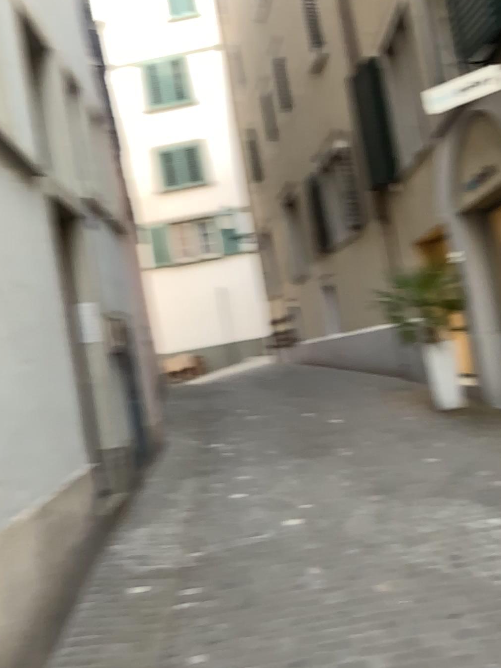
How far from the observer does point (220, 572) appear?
4.26 metres

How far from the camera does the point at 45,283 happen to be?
4939mm

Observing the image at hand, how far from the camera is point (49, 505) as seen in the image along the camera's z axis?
4.04m

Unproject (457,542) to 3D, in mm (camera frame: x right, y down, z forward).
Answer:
(1067, 1075, 4110)

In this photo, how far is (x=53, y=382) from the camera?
15.2ft

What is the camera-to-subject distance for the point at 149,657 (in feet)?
11.0

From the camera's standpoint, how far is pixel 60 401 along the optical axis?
4.76 m

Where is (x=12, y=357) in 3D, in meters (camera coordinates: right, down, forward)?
(-1.13, 0.11, 3.77)

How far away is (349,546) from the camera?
14.2 feet

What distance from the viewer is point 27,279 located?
4.37m

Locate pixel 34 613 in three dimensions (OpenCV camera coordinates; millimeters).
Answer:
(-914, 1182, 3367)

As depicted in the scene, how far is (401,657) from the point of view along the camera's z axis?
300 cm
